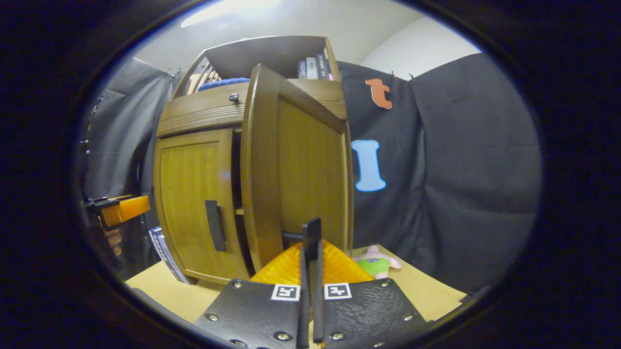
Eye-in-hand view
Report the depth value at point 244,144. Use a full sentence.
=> Point 244,144 appears at a camera distance of 14 centimeters.
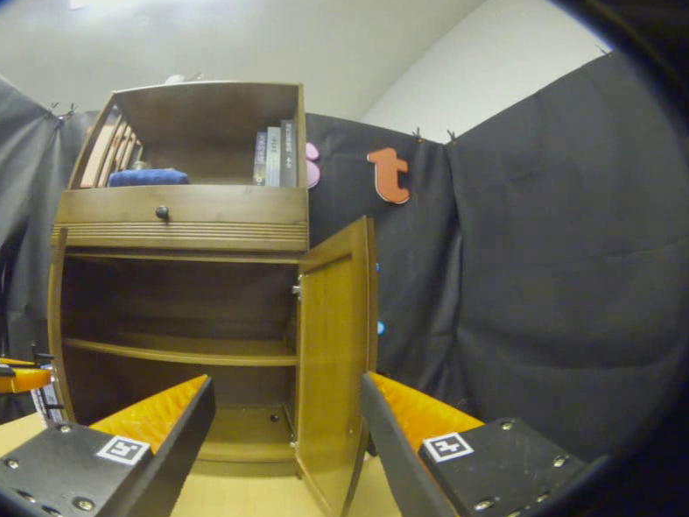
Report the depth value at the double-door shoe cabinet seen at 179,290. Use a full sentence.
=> The double-door shoe cabinet seen at 179,290 appears at a camera distance of 76 centimeters.
